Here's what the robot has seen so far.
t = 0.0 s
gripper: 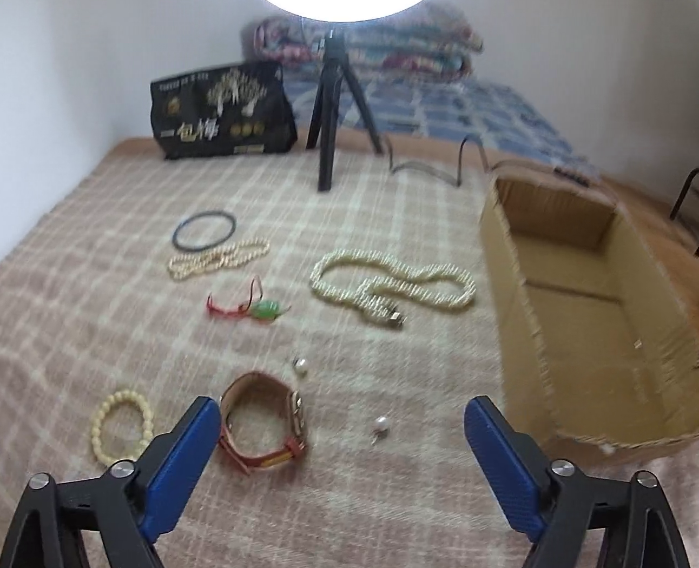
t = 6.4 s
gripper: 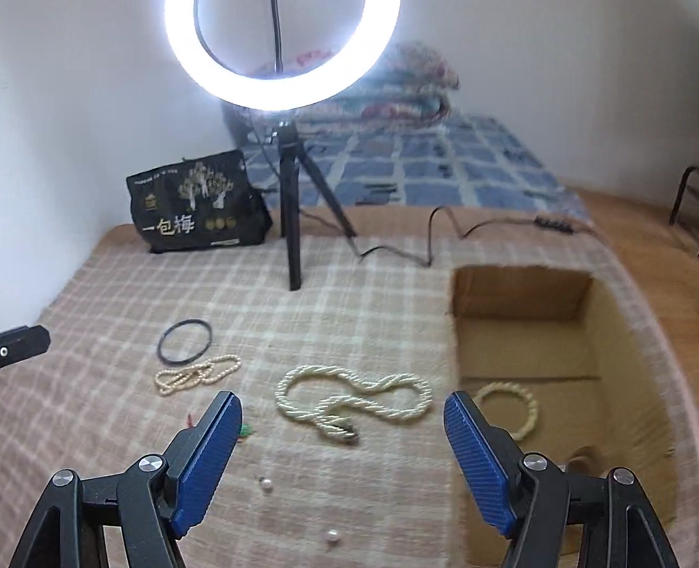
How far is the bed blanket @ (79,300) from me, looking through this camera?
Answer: about 432 millimeters
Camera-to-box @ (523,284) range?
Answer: about 300 millimeters
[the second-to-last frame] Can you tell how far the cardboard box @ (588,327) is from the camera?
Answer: about 232 millimeters
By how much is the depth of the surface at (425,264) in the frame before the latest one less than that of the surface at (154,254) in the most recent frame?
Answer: 223 millimeters
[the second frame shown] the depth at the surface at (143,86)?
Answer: about 612 millimeters
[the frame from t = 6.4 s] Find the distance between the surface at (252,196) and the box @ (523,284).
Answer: about 374 millimeters
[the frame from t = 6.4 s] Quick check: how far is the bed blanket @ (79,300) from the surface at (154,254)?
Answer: about 163 millimeters
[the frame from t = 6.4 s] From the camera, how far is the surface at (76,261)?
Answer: about 507 millimeters
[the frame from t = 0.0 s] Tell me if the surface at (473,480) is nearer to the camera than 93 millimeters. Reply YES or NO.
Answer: NO
